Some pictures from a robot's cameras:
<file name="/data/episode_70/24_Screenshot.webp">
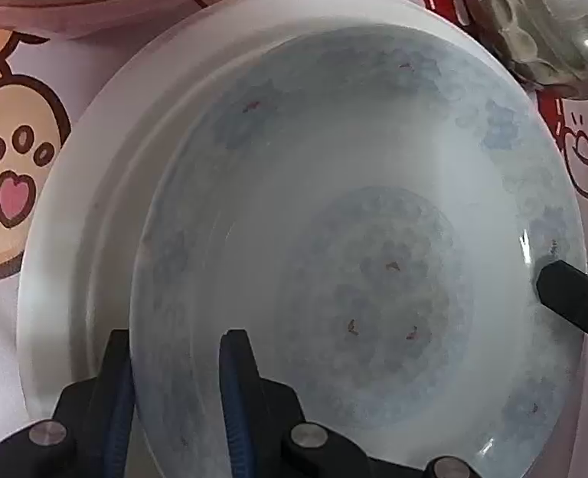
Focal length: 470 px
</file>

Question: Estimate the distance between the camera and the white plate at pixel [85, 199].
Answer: About 113 millimetres from the camera.

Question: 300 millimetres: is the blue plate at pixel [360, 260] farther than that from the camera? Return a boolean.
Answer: False

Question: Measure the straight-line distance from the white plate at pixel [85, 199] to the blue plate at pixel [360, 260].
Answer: About 89 millimetres, straight-line.

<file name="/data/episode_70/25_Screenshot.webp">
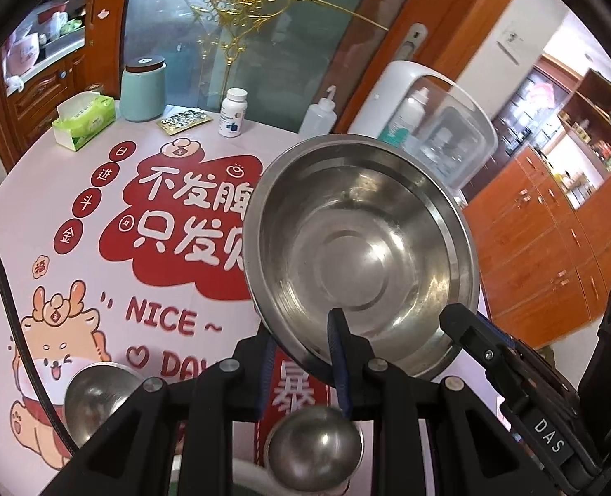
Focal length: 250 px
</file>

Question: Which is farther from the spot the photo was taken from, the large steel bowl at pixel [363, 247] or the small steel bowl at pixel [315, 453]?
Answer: The small steel bowl, by depth.

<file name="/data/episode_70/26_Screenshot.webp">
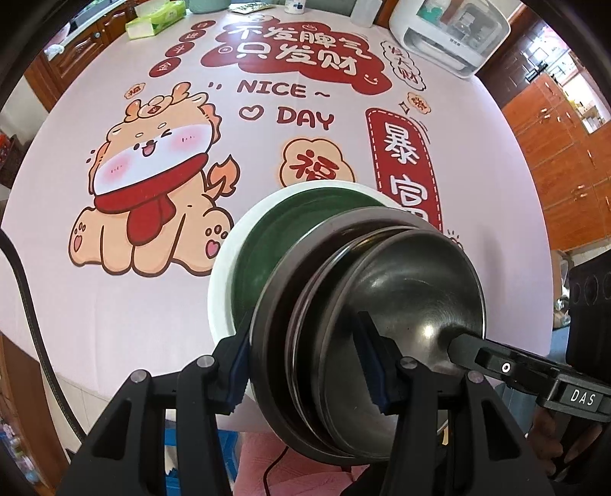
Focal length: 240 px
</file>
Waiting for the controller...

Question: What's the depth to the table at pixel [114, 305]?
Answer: Roughly 171 millimetres.

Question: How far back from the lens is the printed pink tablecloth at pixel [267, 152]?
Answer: Roughly 231 millimetres.

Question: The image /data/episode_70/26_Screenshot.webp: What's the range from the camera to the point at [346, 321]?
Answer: Its depth is about 115 millimetres.

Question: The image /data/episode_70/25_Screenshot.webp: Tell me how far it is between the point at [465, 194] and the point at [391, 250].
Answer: Roughly 2954 millimetres.

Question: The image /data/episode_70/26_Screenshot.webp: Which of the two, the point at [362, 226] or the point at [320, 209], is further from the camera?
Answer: Probably the point at [320, 209].

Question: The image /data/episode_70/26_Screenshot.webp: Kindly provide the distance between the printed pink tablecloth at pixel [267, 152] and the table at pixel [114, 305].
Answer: Estimated: 224 millimetres.

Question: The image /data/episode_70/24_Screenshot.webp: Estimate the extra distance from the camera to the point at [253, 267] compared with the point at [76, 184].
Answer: The point at [253, 267] sits 27 millimetres further back.

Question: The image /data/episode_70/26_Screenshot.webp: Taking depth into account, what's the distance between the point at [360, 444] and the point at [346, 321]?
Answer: Roughly 69 millimetres.

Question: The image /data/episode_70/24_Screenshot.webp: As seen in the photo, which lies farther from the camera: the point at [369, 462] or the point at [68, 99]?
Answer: The point at [68, 99], it's more distant.

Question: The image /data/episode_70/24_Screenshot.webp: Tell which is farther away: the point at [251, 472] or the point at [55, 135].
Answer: The point at [55, 135].

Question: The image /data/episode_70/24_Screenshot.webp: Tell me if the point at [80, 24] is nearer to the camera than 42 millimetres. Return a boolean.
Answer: False

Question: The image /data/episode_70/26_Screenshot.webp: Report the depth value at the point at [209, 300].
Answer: Approximately 174 millimetres.

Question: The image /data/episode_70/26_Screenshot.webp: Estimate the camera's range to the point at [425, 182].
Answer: The camera is 265 millimetres from the point at [425, 182].

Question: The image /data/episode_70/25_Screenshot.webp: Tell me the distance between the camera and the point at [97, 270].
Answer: Maybe 259 millimetres.

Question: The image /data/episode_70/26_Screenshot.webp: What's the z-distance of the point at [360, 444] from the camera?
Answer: That's 90 millimetres.

